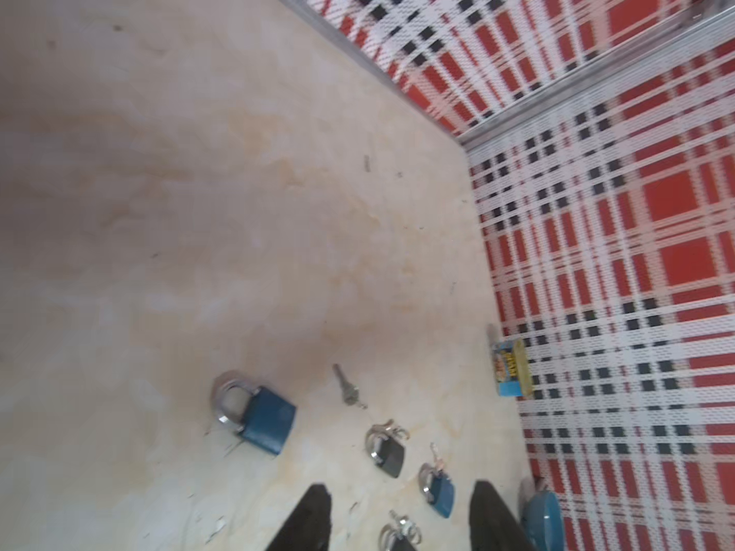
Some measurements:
(1) Copying the photo's arrangement of the black lock at x=383, y=447 and the big blue lock at x=263, y=421 onto a shelf, which side would the big blue lock at x=263, y=421 occupy, left or right?
Solution: left
(2) Of the two ends of the x-interval covering the big blue lock at x=263, y=421 and the black lock at x=383, y=447, which, left or right, is set by the big blue lock at x=263, y=421?
Solution: left
